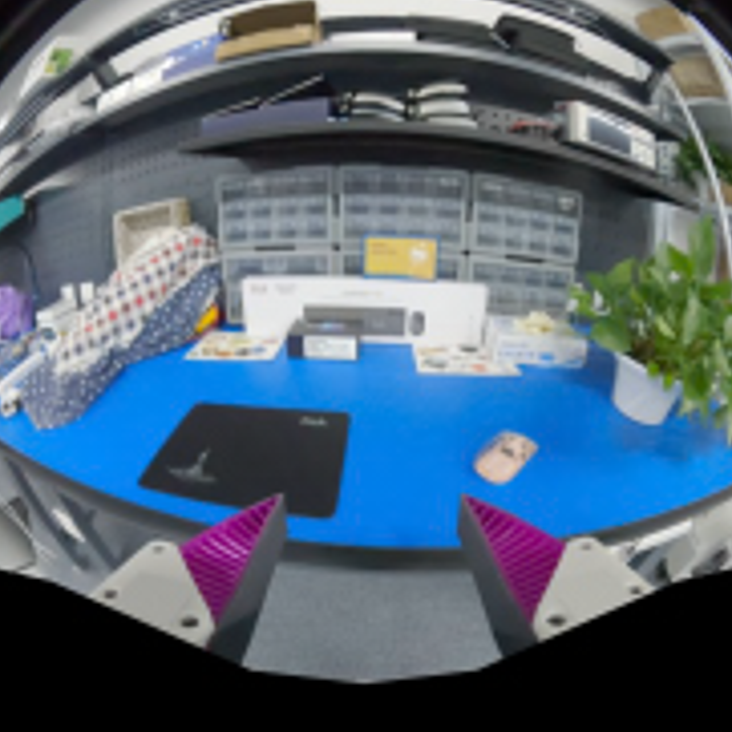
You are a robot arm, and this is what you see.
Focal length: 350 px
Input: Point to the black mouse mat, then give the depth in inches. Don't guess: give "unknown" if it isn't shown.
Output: (x=248, y=450), 17.5 inches
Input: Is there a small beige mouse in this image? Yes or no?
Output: yes
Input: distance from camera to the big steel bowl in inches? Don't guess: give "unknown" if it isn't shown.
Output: unknown
